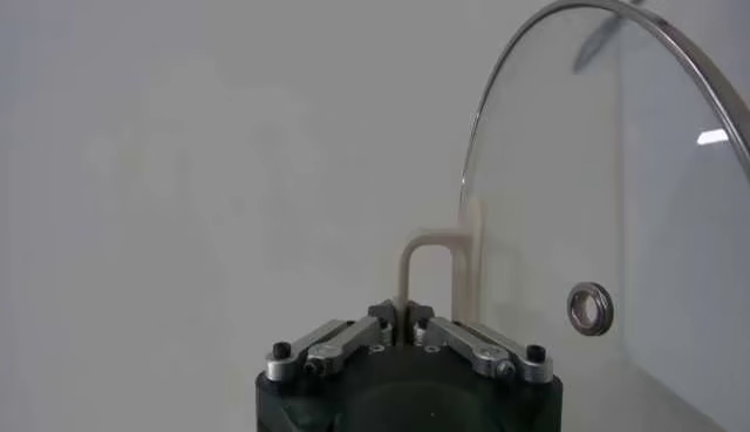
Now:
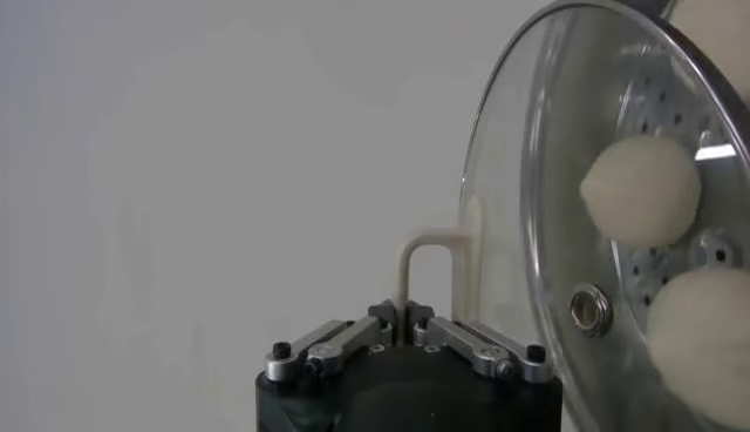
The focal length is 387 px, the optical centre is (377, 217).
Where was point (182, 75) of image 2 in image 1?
out of view
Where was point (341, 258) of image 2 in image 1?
[326, 56]
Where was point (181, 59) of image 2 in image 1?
out of view
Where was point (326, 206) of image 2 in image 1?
[306, 0]
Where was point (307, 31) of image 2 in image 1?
out of view
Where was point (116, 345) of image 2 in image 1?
[94, 173]
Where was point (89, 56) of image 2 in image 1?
out of view
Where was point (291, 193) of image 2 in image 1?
out of view
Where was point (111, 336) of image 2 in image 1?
[88, 163]
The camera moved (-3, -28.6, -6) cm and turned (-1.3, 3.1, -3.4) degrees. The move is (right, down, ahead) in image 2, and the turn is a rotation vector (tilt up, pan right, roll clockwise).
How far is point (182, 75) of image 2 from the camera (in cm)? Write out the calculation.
In image 1: out of view, so can't triangulate
Depth by eye ≈ 54.1 cm
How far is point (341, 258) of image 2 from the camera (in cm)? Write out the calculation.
In image 1: (326, 56)
Lens distortion: small
With the camera's turn undone = (326, 56) rotated by (1.3, -3.1, 3.4) degrees = (314, 41)
Shift in y = 41 - 258 = -217 px
Pixels from centre = 41 - 217 = -176 px
Depth = (focal length · move down - pixels from centre · move ahead) / shift = (387 · (-28.6) - (-176) · (-6)) / (-217) = (-11068.2 - 1056) / (-217) = -12124.2 / (-217) = 55.9 cm
